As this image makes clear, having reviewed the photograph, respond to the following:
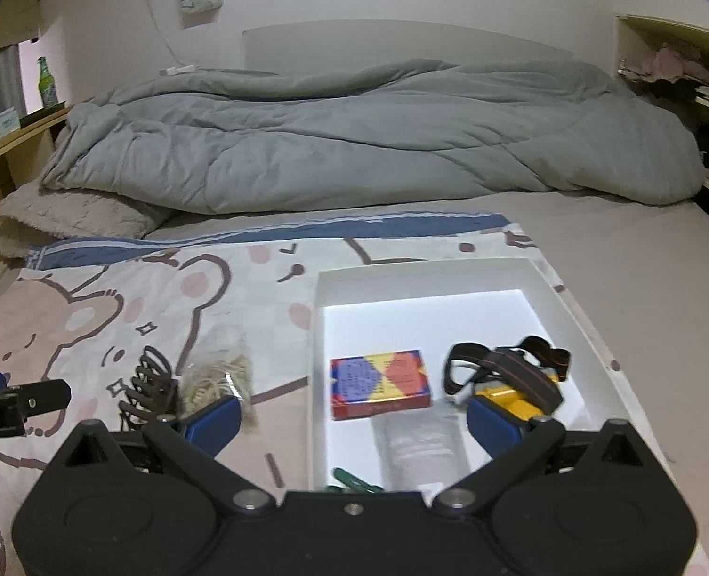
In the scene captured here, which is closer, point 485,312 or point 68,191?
point 485,312

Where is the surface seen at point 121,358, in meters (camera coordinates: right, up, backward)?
(-0.295, -0.084, -0.367)

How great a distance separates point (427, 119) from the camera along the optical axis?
2.162 ft

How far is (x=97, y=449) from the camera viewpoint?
6.4 centimetres

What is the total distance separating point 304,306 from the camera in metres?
0.428

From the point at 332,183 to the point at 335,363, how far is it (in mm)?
405

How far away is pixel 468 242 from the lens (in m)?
0.507

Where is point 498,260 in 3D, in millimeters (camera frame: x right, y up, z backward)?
(178, 36, -411)

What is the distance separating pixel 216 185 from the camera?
62.4 cm

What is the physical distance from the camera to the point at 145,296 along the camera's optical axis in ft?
1.483

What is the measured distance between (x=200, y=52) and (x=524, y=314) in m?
1.190

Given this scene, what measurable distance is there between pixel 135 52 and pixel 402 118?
995 millimetres

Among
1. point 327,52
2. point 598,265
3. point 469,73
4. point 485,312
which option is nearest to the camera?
point 485,312

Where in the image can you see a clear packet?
[420,446]

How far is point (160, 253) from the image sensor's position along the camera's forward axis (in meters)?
0.504

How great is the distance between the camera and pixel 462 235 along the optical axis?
0.519 meters

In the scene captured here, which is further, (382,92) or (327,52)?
(327,52)

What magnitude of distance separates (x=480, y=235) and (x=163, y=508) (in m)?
0.533

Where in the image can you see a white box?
(319, 362)
